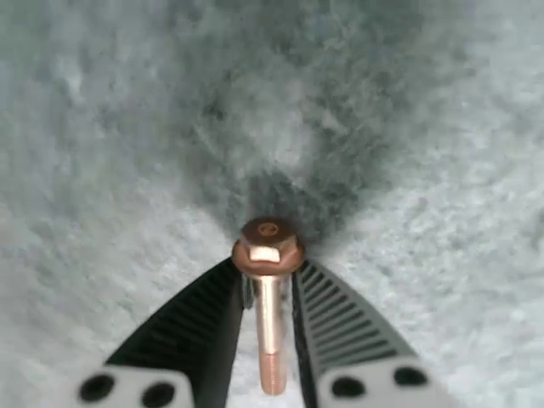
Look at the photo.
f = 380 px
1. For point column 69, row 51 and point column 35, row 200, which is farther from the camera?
point column 35, row 200
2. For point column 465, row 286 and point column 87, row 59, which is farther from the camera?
point column 465, row 286
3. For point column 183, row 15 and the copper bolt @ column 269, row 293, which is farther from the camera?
copper bolt @ column 269, row 293
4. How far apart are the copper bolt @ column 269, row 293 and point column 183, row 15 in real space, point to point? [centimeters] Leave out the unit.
7.6
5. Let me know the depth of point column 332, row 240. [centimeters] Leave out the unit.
11.4
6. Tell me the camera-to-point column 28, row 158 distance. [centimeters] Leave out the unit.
11.0
